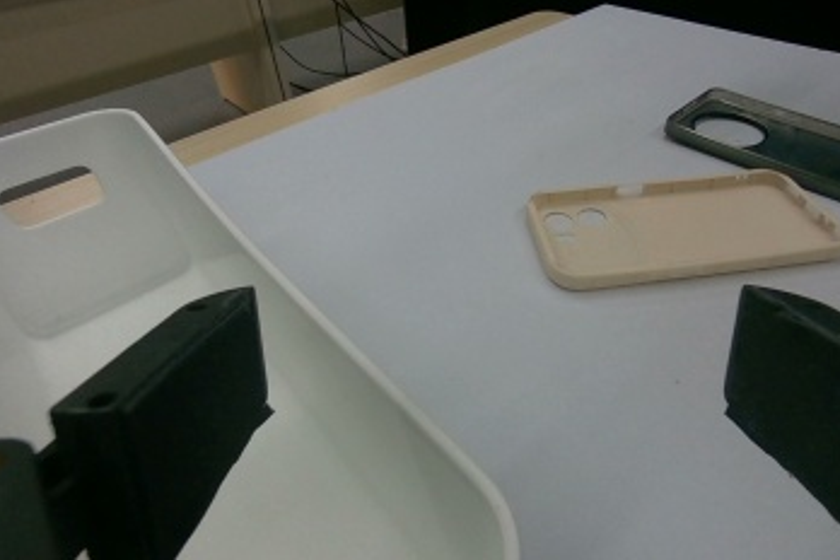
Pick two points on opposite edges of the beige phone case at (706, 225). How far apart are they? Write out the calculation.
Real size: about 17.4 cm
Edges: (536, 244), (824, 212)
Apparent size = sqrt((824 - 536)^2 + (244 - 212)^2) = 290 px
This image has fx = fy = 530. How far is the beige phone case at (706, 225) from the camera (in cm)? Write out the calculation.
Distance = focal length * real size / apparent size = 530 * 17.4 / 290 = 31.8 cm
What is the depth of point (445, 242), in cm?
31.4
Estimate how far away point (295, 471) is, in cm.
20.8
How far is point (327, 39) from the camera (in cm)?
228.7
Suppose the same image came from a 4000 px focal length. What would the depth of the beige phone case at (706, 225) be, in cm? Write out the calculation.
Distance = focal length * real size / apparent size = 4000 * 17.4 / 290 = 240.0 cm
